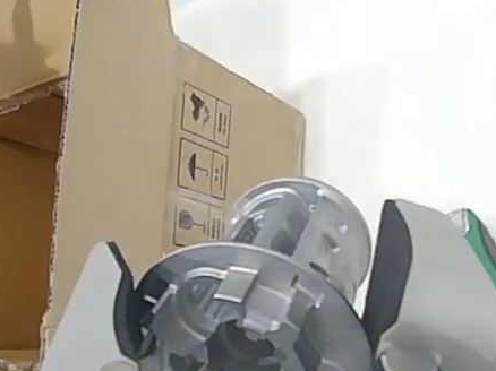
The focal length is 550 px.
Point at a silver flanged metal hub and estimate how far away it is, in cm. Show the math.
Position in the image: (261, 347)
Endpoints: (148, 316), (357, 316)
Apparent size = 357 - 148 = 209 px
True size ~ 4.2 cm
Distance = focal length * true size / apparent size = 550 * 4.2 / 209 = 11.1 cm
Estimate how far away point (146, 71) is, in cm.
32.2
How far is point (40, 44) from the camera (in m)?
0.422
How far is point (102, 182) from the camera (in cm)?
27.8
